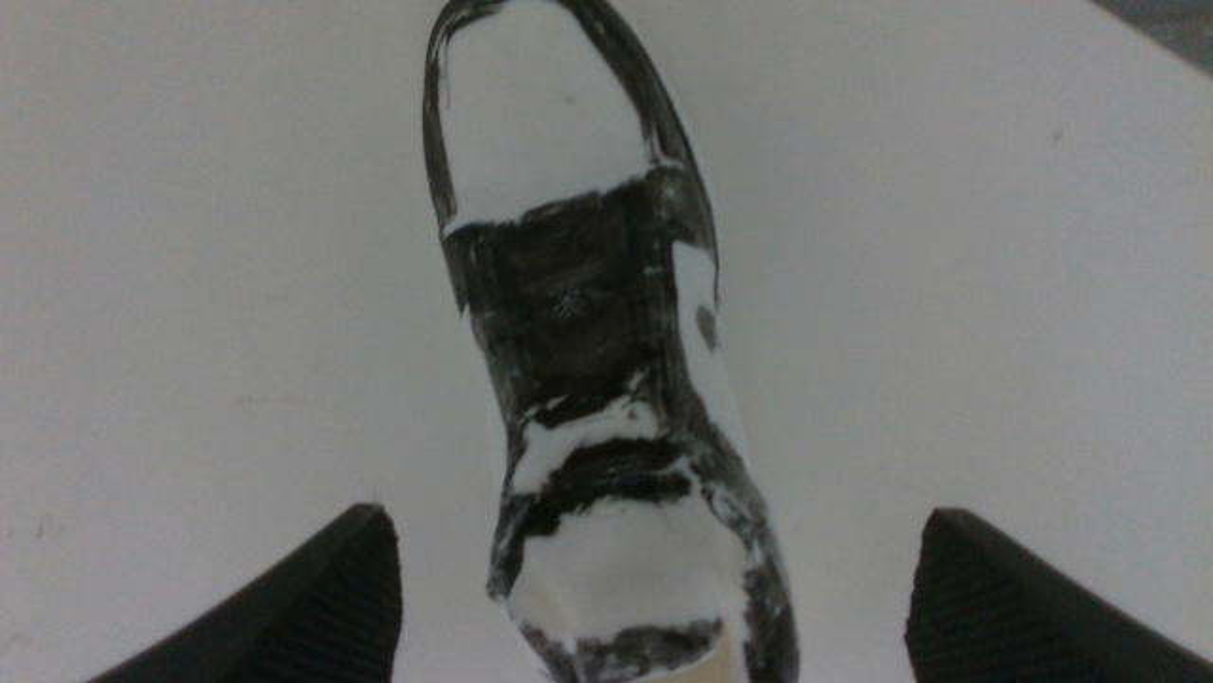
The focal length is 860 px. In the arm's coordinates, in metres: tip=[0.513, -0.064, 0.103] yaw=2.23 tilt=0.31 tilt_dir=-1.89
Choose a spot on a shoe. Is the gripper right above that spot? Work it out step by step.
Shoe: at (597, 361)
Going straight down, the gripper lands at: (672, 517)
Offset right in the picture ~ -0.015 m
Offset up in the picture ~ 0.024 m
Picture right, in the arm's axes = (cos(yaw), sin(yaw)) = (cos(2.23), sin(2.23)) = (-0.612, 0.790)
Picture up, in the arm's axes = (-sin(yaw), cos(yaw)) = (-0.790, -0.612)
Move = offset right * picture right + offset up * picture up = -0.015 * (-0.612, 0.790) + 0.024 * (-0.790, -0.612) = (-0.010, -0.027) m
New position = tip + move = (0.513, -0.064) + (-0.010, -0.027) = (0.503, -0.091) m
Length of the move = sqrt((-0.010)**2 + (-0.027)**2) = 0.029 m
Lined up (within 0.02 m)? 0.029 >= 0.02, so no
